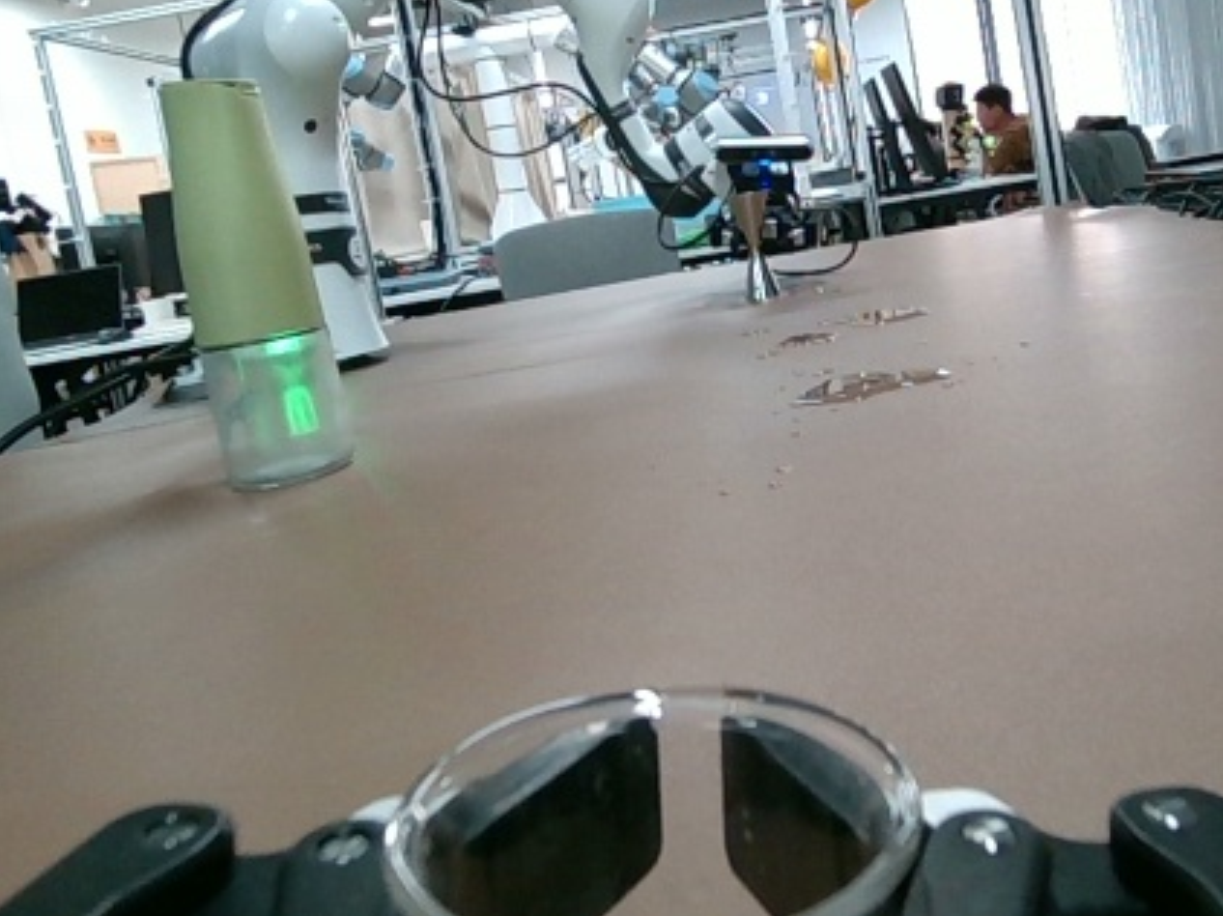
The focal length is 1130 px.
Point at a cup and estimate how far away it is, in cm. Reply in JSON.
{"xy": [633, 847], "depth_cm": 13.7}
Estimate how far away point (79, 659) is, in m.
0.397
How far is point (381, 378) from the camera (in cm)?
111.5
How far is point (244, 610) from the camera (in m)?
0.423
